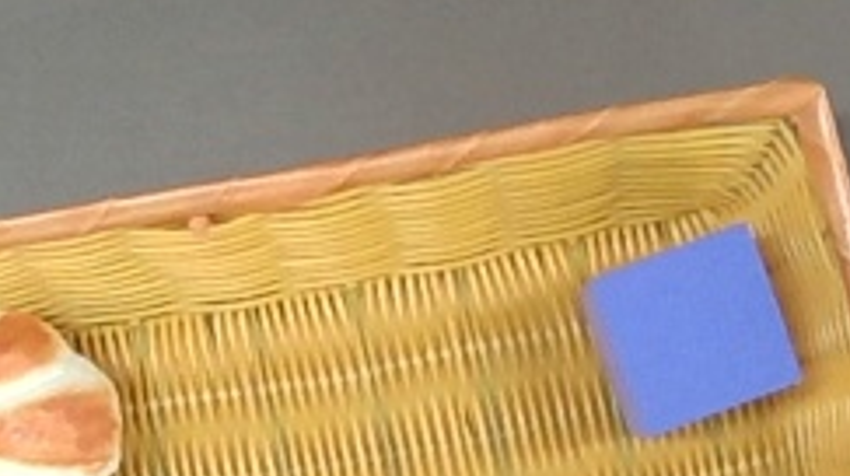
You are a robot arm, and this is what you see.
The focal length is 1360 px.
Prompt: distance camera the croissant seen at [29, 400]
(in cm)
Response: 49.7 cm

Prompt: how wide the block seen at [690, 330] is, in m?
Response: 0.063 m

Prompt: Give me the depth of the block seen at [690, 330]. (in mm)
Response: 482 mm

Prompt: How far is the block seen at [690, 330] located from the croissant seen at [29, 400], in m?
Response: 0.242 m

